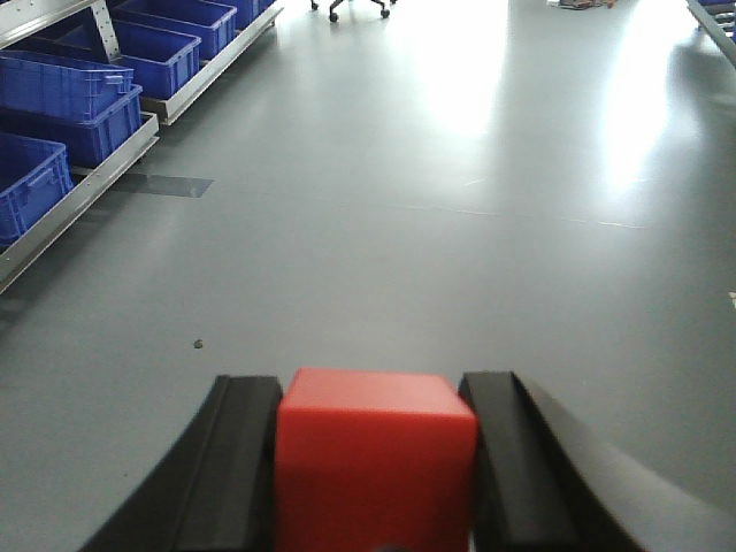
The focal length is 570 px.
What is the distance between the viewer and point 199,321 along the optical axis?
162.1 cm

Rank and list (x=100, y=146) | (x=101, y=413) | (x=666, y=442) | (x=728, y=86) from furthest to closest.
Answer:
(x=728, y=86)
(x=100, y=146)
(x=101, y=413)
(x=666, y=442)

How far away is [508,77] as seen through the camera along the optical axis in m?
2.959

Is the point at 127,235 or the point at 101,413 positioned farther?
the point at 127,235

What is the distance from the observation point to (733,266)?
5.595ft

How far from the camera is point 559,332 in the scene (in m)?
1.526

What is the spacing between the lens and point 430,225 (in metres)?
1.941

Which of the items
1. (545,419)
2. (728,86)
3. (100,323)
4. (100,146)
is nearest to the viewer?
(545,419)

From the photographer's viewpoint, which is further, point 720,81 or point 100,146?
point 720,81

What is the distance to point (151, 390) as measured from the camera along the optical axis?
1437 mm

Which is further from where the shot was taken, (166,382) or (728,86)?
(728,86)

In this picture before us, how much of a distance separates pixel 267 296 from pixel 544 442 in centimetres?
163.5

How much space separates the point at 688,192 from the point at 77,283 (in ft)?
6.814

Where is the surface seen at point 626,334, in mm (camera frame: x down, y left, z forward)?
(206, -683, 1511)

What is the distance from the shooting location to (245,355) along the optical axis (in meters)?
1.512

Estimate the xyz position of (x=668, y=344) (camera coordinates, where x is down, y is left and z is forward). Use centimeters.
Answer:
(22.8, -77.6, 147.6)

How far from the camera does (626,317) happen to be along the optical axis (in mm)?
1557

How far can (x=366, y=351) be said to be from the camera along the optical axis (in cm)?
150.2

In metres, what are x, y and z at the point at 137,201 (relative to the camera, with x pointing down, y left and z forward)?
(-0.205, 0.866, 2.151)

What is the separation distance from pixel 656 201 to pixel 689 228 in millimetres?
168

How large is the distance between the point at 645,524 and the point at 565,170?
226.5 cm

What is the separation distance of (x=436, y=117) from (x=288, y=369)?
1573 millimetres

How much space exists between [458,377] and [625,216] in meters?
0.932
